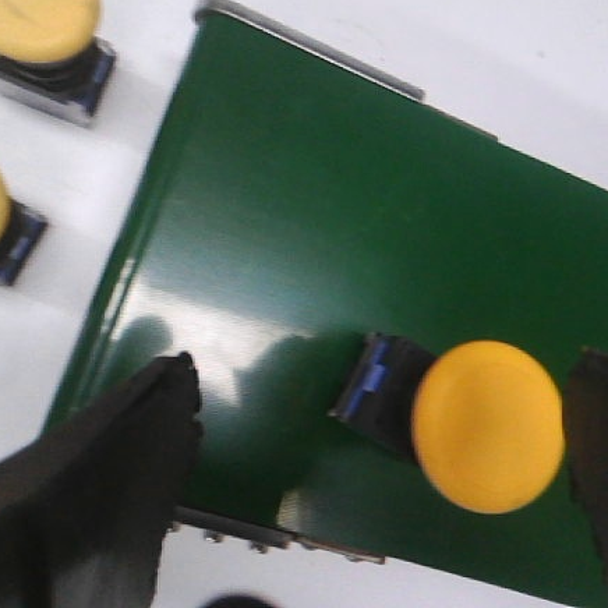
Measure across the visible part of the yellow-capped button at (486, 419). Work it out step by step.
Real span ≈ 3.8 cm
Edges: (479, 342), (495, 511)
Span in the image = √((495 − 479)² + (511 − 342)²) = 170 px
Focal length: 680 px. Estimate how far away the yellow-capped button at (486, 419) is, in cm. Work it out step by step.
Depth = focal length × real span / span in the image = 680 × 3.8 / 170 = 15.2 cm
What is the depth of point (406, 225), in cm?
23.8
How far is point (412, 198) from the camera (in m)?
0.24
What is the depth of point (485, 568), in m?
0.23
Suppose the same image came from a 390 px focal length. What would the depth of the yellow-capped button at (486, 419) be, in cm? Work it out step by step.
Depth = focal length × real span / span in the image = 390 × 3.8 / 170 = 8.7 cm
